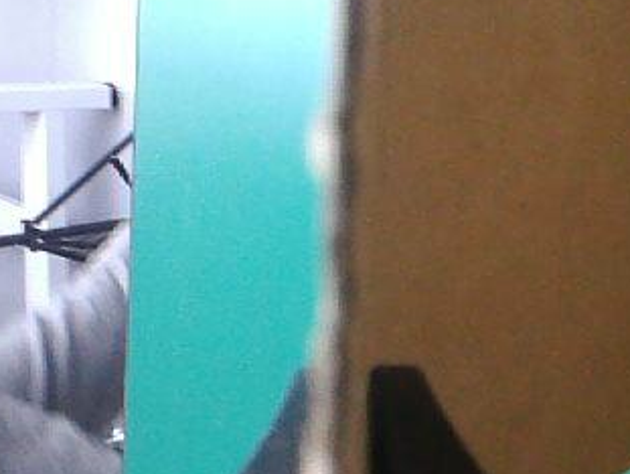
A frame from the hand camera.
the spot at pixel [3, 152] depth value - 2.93 metres.
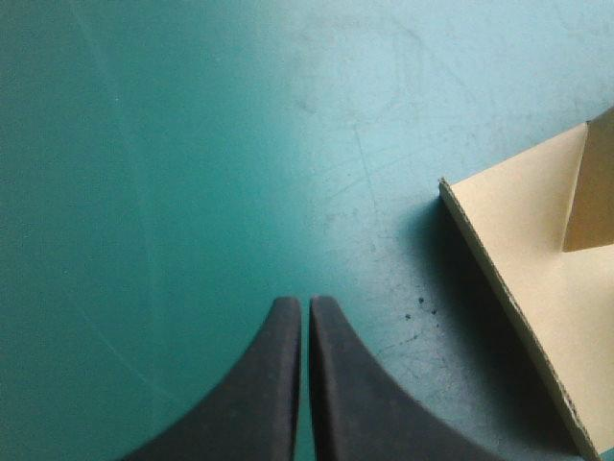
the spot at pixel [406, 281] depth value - 0.30 metres.
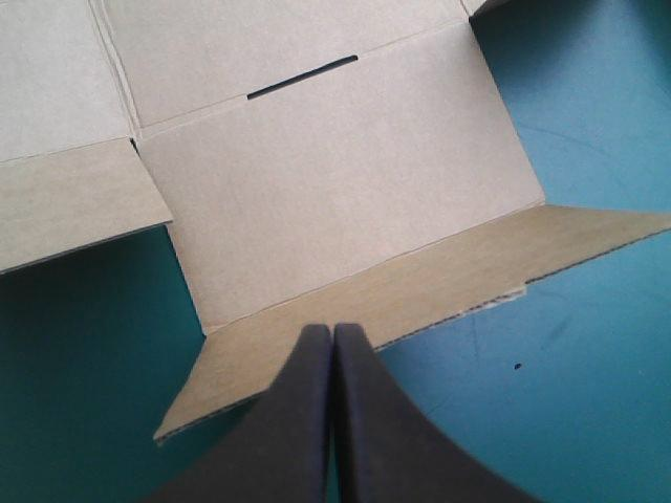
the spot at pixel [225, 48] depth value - 0.27 metres.
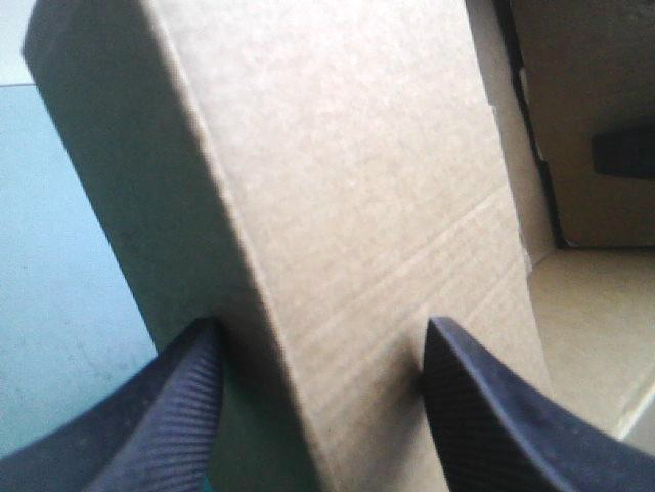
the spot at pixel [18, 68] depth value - 0.48 metres.
